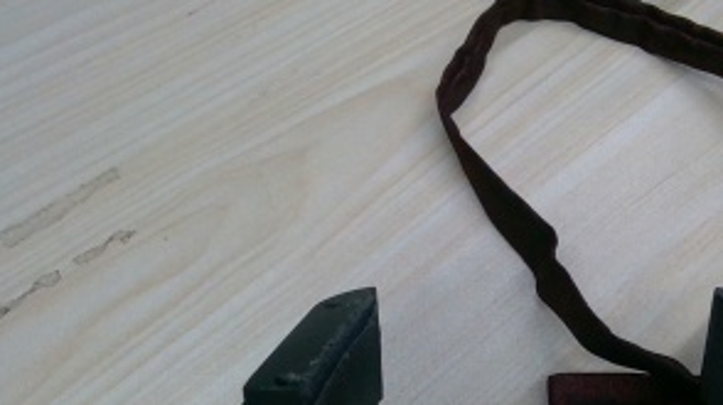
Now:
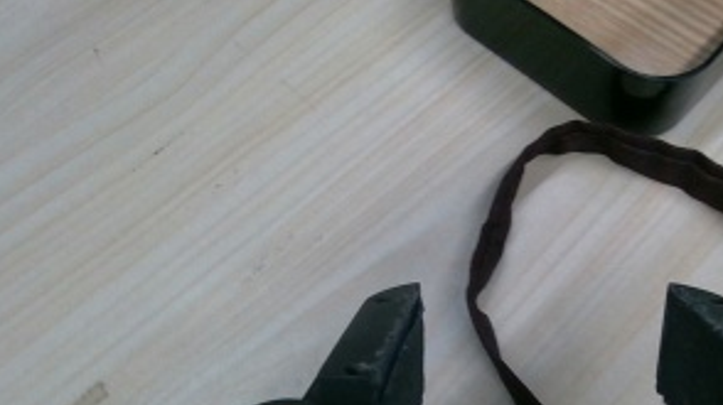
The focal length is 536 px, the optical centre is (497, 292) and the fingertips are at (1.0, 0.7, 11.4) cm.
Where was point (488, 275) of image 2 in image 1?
[461, 101]
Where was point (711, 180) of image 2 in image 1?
[663, 29]
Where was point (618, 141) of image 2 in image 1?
[582, 0]
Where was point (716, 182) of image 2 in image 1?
[668, 30]
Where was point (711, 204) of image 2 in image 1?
[664, 55]
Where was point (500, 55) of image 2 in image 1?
out of view
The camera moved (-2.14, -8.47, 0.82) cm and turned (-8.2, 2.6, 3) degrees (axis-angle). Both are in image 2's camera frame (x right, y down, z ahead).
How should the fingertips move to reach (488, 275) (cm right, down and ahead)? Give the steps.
Match in image 1: (461, 101)
Lens distortion: small
Without the rotation = (461, 101) rotated by (8.2, -2.6, -3) degrees = (421, 11)
Shift in y = 11 - 275 = -264 px
Pixels from centre = 11 - 292 = -281 px
Depth = (focal length · move down - pixels from centre · move ahead) / shift = (536 · (-8.47) - (-281) · 0.82) / (-264) = (-4539.92 - (-230.42)) / (-264) = -4309.5 / (-264) = 16.3 cm
Right of the camera = (x - centre x) · depth / focal length = (488 - 497) · 16.3 / 536 = -0.3 cm
Down from the camera = (y - centre y) · depth / focal length = (275 - 292) · 16.3 / 536 = -0.5 cm
Offset = (right, down, depth) - fingertips = (-0.3, -0.5, 16.3) - (1.0, 0.7, 11.4) = (-1.3, -1.2, 4.9) cm
Would the fingertips close on that exact spot? no
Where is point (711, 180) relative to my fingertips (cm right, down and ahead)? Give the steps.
Match in image 1: (663, 29)
Lens distortion: small
Without the rotation = (663, 29) rotated by (8.2, -2.6, -3) degrees = (633, -78)
Shift in y = -78 - 180 = -258 px
Pixels from centre = -78 - 292 = -370 px
Depth = (focal length · move down - pixels from centre · move ahead) / shift = (536 · (-8.47) - (-370) · 0.82) / (-258) = (-4539.92 - (-303.4)) / (-258) = -4236.52 / (-258) = 16.4 cm
Right of the camera = (x - centre x) · depth / focal length = (711 - 497) · 16.4 / 536 = 6.5 cm
Down from the camera = (y - centre y) · depth / focal length = (180 - 292) · 16.4 / 536 = -3.4 cm
Offset = (right, down, depth) - fingertips = (6.5, -3.4, 16.4) - (1.0, 0.7, 11.4) = (5.5, -4.1, 5.0) cm
Would the fingertips close on that exact spot? no
